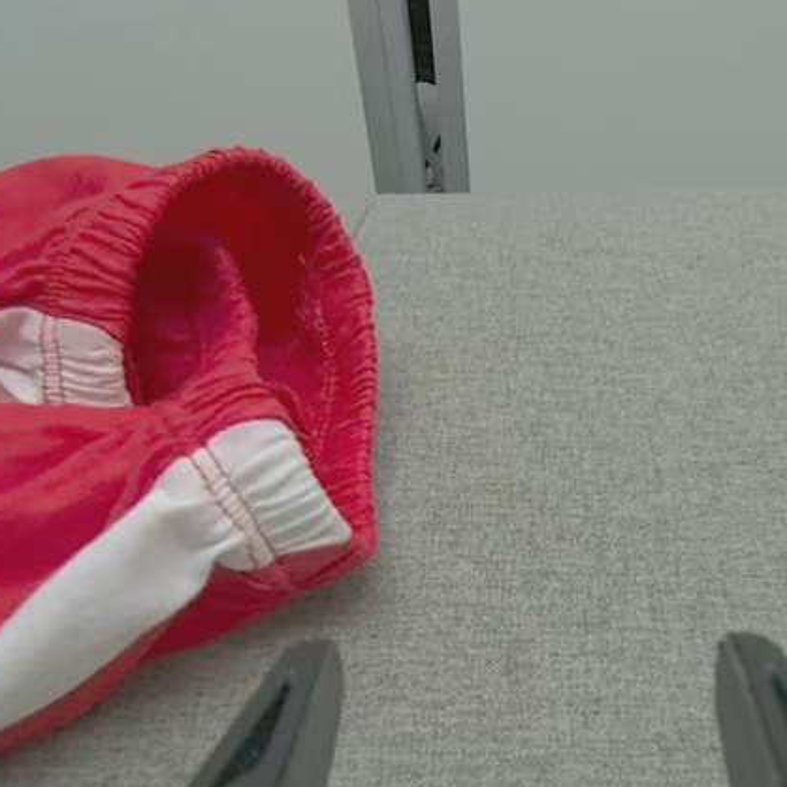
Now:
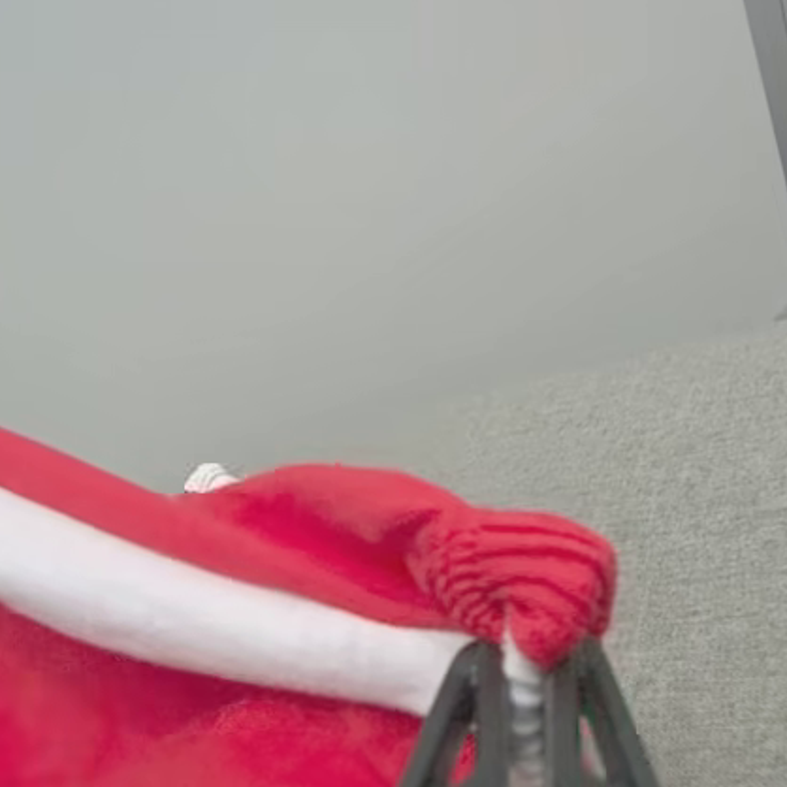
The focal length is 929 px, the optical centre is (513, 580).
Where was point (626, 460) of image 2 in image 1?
hidden
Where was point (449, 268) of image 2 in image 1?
[20, 101]
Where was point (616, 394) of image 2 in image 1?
hidden
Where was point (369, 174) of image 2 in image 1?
out of view
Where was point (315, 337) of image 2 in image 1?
out of view
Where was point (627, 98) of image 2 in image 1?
out of view
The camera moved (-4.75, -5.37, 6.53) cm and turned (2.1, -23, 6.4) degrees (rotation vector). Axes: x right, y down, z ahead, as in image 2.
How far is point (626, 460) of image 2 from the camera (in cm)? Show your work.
In image 1: hidden, so can't triangulate
Estimated depth ≈ 28.1 cm
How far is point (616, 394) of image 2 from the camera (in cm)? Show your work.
In image 1: hidden, so can't triangulate
Estimated depth ≈ 33.3 cm
